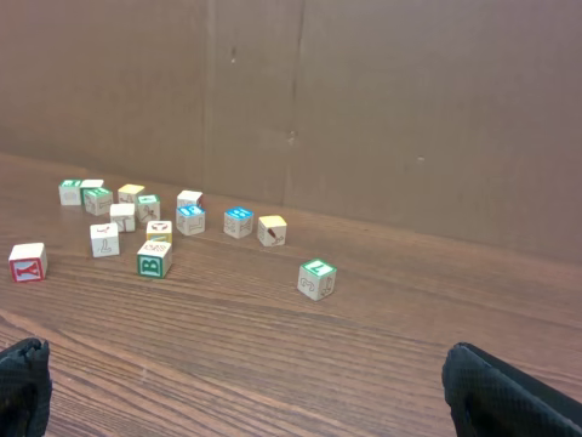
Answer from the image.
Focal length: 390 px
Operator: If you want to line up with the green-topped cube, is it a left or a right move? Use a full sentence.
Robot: Relative to my fingers, the green-topped cube is on my right.
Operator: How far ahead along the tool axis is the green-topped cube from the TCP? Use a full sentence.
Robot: Along the gripper's pointing direction, the green-topped cube lies ahead of the fingertips by 280 millimetres.
